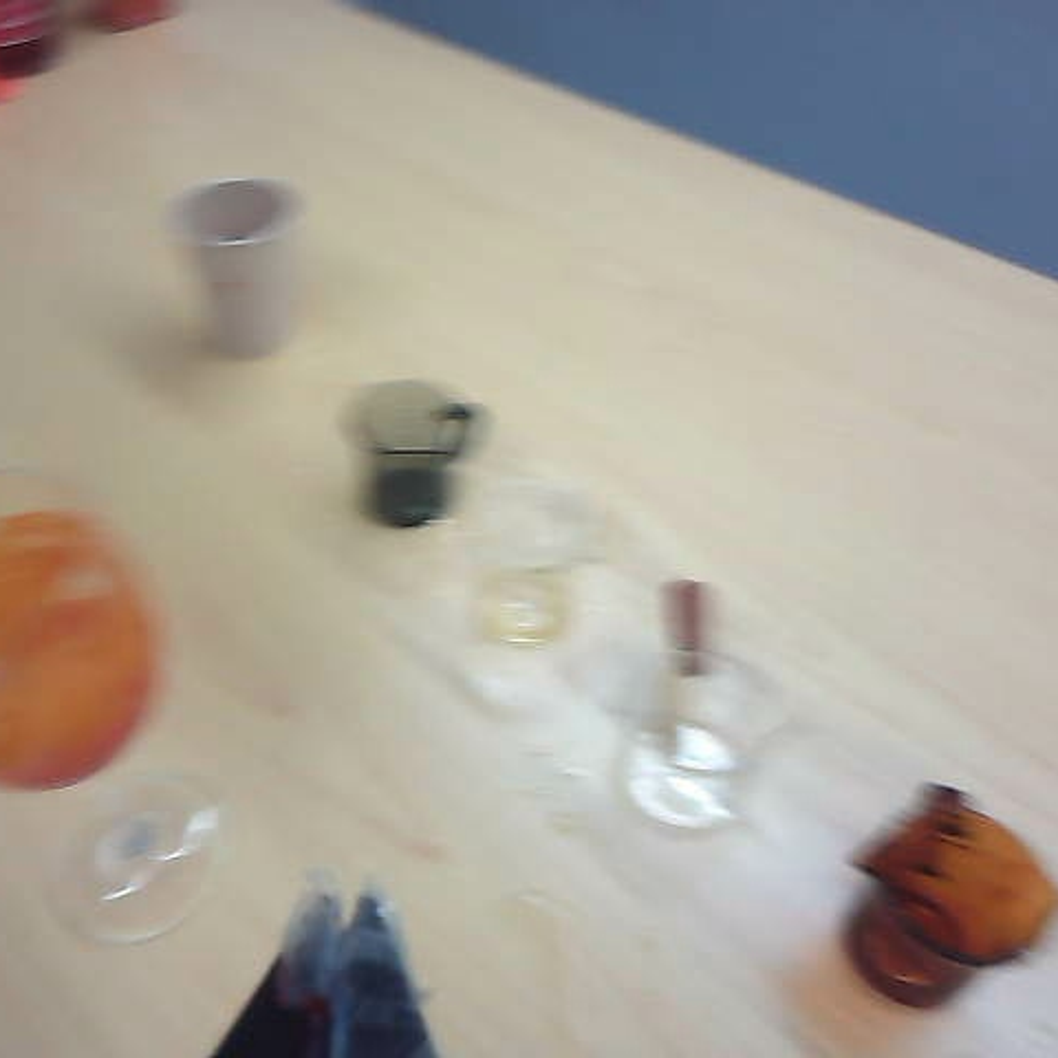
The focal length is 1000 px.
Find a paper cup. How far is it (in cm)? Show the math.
Position in the image: (236, 221)
Opposite edges: (236, 179), (236, 353)
Span in the image = 353 - 179 = 174 px
True span: about 10.8 cm
Depth = focal length * true span / span in the image = 1000 * 10.8 / 174 = 62.1 cm
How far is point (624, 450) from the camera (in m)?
0.59
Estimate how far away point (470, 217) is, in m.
0.76
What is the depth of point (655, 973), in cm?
39.3
